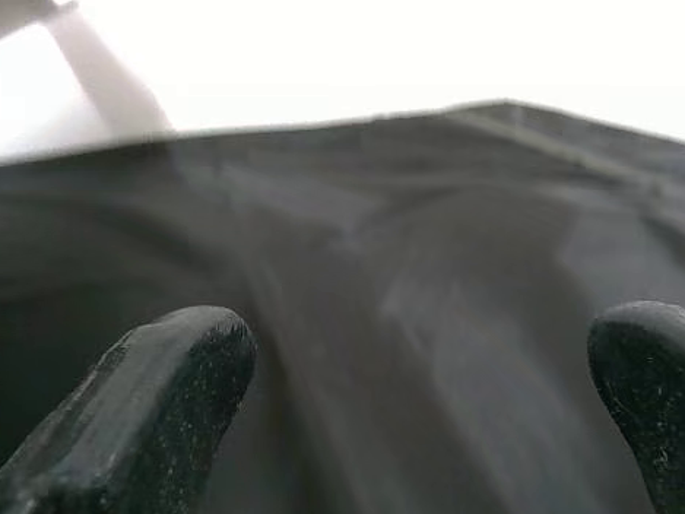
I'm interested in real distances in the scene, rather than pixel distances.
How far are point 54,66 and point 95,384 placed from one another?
1.861ft

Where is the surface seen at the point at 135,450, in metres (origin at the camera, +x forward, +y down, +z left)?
(0.063, 0.020, 0.022)

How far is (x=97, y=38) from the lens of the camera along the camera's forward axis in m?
0.56

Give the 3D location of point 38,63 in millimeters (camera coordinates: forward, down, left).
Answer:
(550, -174, 272)

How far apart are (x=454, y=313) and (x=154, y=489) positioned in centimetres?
18.0

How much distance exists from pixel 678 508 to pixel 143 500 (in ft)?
0.21

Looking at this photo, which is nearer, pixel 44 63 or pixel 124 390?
pixel 124 390

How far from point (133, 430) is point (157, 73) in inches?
22.49

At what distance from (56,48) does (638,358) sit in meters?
0.59

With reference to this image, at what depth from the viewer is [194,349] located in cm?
8.0

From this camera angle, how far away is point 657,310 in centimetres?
8.5

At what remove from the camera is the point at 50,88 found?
561mm

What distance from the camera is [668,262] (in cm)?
26.3

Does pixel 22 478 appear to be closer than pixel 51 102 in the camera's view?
Yes

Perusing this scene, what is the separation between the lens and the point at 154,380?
0.235ft

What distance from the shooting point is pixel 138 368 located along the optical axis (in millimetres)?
74

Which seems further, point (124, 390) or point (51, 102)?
point (51, 102)

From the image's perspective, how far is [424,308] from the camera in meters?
0.24

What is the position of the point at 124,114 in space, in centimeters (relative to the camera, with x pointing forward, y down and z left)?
(58.7, -13.8, 21.0)

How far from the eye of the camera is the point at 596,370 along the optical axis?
0.312ft
